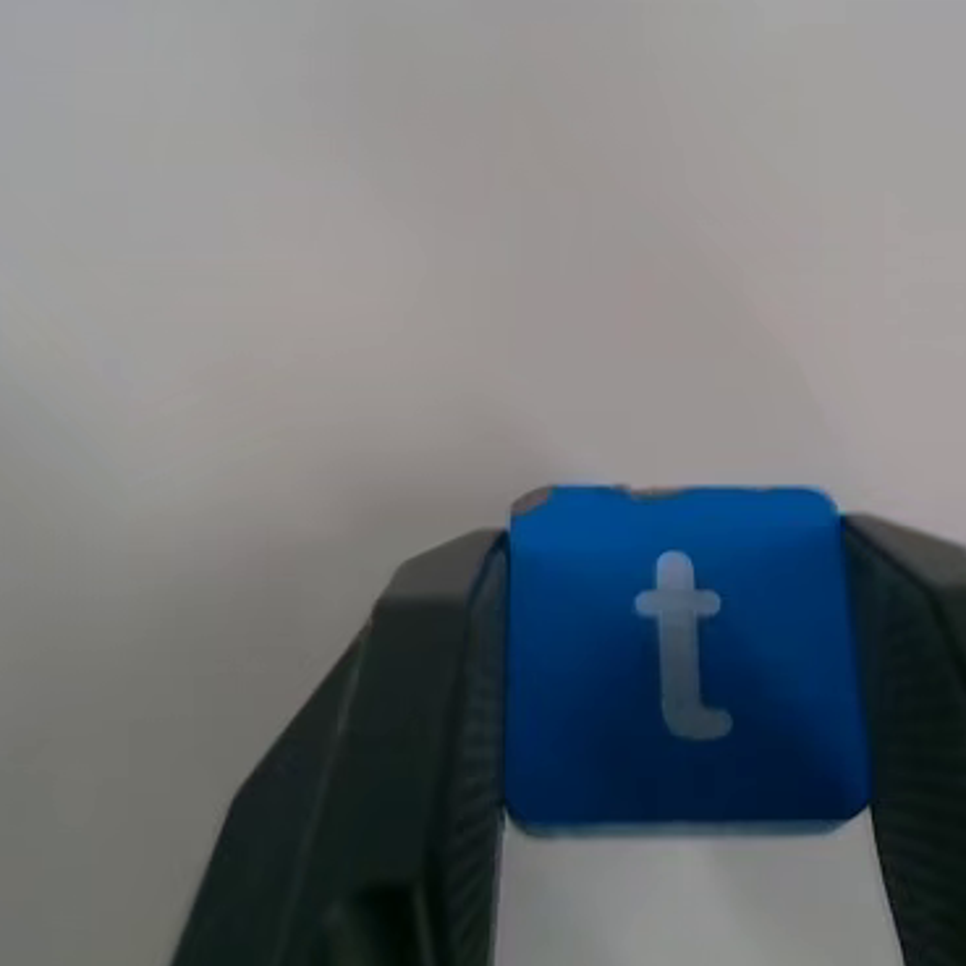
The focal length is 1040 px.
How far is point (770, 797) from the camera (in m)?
0.089
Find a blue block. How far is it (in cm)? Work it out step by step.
Pixel: (679, 626)
Edges: (687, 490), (687, 823)
Apparent size = 823 − 490 = 333 px
Actual size ≈ 3.1 cm
Distance from the camera = focal length × actual size / apparent size = 1040 × 3.1 / 333 = 9.7 cm
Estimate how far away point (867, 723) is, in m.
0.090
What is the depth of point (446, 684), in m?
0.068
